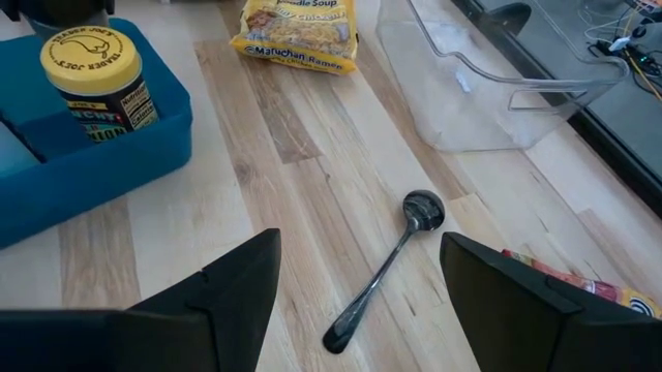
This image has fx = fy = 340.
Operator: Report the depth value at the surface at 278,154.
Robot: 31.6 cm
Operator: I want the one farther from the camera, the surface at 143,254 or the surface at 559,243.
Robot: The surface at 559,243
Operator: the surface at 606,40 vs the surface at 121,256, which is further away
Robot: The surface at 606,40
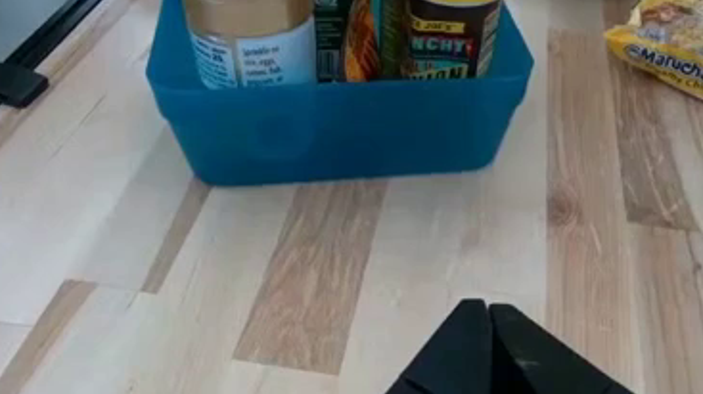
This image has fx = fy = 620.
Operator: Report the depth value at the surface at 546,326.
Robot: 27.5 cm
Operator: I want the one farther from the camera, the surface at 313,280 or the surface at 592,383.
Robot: The surface at 313,280
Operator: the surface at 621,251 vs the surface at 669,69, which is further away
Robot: The surface at 669,69
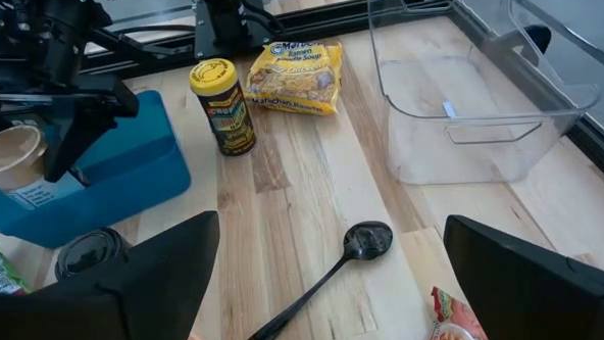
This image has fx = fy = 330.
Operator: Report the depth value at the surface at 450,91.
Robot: 44.6 cm
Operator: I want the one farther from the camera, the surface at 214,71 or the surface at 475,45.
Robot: The surface at 475,45
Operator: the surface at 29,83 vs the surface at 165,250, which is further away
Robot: The surface at 29,83
